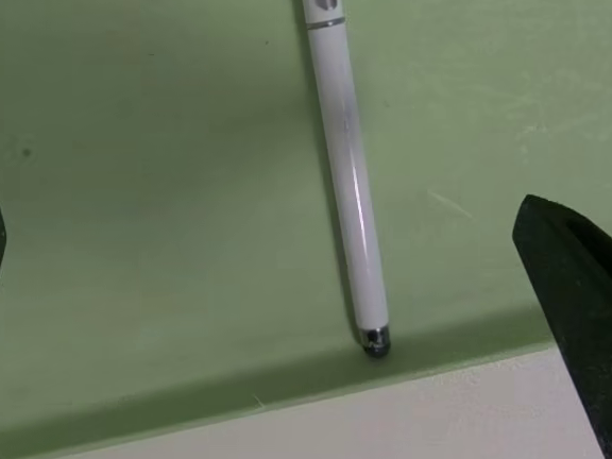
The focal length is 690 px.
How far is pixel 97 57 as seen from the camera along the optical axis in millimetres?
169

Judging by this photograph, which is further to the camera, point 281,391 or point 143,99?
point 281,391

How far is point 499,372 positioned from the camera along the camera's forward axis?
0.215 meters

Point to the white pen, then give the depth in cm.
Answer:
(341,116), 17.6 cm

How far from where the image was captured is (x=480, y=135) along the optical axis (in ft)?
0.615

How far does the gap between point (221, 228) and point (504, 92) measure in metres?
0.081

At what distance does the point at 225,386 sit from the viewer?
0.660 ft

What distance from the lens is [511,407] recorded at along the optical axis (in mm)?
219

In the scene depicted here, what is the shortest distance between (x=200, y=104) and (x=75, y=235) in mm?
50

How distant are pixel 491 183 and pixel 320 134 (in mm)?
48

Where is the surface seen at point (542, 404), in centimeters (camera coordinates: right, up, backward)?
(7.0, -5.3, -22.0)

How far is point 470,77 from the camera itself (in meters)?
0.182

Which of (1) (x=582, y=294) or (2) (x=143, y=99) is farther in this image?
(2) (x=143, y=99)

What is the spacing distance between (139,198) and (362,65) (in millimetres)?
67

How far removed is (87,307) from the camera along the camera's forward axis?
190 mm

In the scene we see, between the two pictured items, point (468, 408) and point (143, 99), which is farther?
point (468, 408)

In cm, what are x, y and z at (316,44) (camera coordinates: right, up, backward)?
(0.2, 4.5, -17.0)

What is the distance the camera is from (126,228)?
0.184 metres
